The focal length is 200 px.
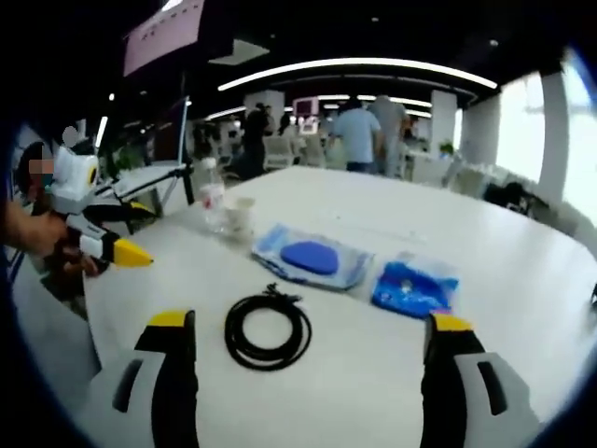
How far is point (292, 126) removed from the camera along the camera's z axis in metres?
2.839

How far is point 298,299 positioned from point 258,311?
0.060 m

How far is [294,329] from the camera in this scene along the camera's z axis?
0.225m

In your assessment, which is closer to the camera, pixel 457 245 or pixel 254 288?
pixel 254 288

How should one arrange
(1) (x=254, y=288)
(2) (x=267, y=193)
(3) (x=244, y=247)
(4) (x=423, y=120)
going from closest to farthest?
(1) (x=254, y=288), (3) (x=244, y=247), (2) (x=267, y=193), (4) (x=423, y=120)

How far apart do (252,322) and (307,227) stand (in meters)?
0.278

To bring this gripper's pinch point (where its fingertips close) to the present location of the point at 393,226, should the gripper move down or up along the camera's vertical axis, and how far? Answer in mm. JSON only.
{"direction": "up", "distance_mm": 58}

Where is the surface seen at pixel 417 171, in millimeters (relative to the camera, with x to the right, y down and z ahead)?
(1679, -857, 2612)

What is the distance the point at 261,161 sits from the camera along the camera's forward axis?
3.259 metres

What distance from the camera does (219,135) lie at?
4231mm

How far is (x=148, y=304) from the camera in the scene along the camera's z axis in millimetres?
232

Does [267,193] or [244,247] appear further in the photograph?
[267,193]

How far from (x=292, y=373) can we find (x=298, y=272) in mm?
174

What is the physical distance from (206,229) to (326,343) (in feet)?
1.334

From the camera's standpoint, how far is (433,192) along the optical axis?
0.763 m

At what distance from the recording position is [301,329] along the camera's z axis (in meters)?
0.222

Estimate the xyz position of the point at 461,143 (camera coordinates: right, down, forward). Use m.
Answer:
(4.245, -2.323, 3.869)

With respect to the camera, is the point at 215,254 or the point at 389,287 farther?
the point at 215,254

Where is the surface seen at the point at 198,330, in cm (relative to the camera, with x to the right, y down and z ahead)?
(-14.9, 14.1, 21.1)

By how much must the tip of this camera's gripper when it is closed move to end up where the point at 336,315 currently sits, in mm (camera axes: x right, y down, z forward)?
(27, 65, 120)

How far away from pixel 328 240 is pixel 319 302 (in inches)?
6.29

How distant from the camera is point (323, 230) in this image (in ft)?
1.510

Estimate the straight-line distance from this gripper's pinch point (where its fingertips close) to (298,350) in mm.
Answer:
117

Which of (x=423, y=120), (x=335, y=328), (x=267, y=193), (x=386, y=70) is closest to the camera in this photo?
(x=335, y=328)

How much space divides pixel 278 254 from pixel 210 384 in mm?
257

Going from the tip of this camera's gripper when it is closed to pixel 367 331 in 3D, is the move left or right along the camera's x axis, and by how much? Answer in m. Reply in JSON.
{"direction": "right", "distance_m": 0.066}

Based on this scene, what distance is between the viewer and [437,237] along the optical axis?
42.1 centimetres
